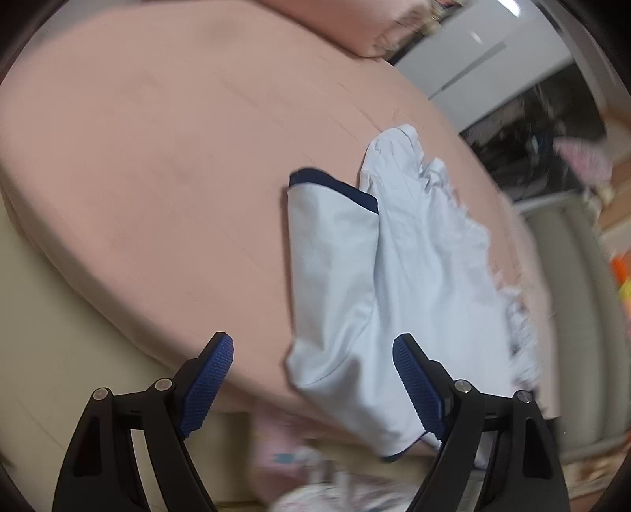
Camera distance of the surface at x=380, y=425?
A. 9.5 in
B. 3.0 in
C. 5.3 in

C. 5.3 in

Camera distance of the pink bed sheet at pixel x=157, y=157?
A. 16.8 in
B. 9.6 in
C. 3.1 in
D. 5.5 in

D. 5.5 in

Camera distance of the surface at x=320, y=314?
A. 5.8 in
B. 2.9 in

A. 5.8 in

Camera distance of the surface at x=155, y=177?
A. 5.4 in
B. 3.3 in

A. 5.4 in

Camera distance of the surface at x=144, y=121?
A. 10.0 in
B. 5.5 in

B. 5.5 in

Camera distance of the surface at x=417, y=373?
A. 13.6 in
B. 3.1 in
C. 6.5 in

B. 3.1 in

